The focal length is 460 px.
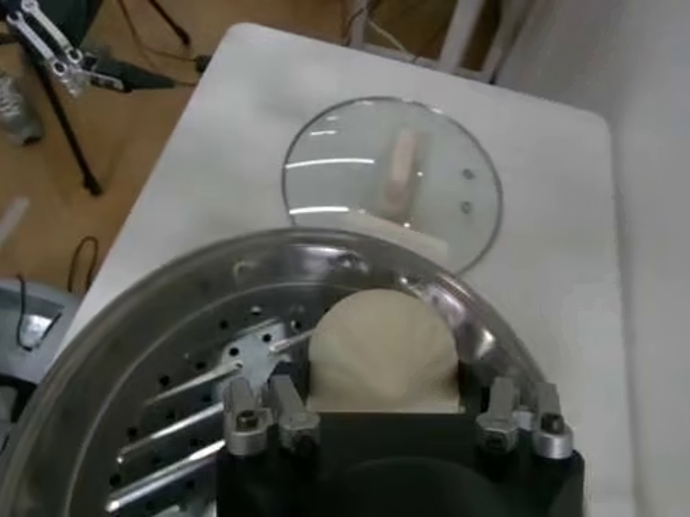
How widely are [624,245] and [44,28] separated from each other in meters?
0.651

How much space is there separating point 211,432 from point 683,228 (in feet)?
1.694

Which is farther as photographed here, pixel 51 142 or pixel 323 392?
pixel 51 142

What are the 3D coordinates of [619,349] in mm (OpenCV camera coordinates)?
(319, 105, 520)

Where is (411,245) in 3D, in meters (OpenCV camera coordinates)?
(0.048, -0.010, 0.329)

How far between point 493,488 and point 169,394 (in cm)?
24.9

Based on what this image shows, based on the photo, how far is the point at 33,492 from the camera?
243 mm

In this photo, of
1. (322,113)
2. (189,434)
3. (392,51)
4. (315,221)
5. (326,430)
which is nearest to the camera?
(326,430)

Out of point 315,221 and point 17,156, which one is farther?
point 17,156

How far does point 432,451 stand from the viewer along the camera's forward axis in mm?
143

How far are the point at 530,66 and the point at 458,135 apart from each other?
0.814m

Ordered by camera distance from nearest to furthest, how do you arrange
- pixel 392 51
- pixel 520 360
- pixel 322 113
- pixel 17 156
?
pixel 520 360, pixel 322 113, pixel 17 156, pixel 392 51

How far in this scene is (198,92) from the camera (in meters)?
0.635

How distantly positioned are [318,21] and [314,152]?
1486mm

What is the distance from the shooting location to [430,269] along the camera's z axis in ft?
0.956

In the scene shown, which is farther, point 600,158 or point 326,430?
point 600,158

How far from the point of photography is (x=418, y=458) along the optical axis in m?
0.134

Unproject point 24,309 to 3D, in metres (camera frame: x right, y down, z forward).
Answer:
(-0.702, 0.112, 1.027)

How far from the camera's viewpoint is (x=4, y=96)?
1.386m

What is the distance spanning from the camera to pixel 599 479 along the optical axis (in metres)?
0.449

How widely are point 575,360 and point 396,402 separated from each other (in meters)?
0.380

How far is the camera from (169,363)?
320 millimetres

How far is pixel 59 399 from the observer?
25.4cm
